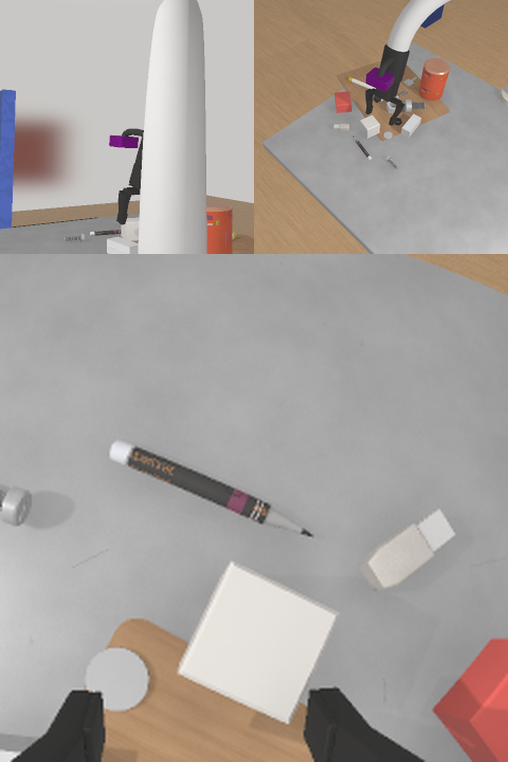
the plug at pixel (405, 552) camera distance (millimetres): 187
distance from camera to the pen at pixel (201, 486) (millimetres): 187
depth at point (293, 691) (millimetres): 143
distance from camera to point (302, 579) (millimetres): 192
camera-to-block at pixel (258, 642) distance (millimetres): 145
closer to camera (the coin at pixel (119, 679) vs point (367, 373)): coin at pixel (119, 679)
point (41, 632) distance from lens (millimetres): 172
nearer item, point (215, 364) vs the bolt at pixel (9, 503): bolt at pixel (9, 503)
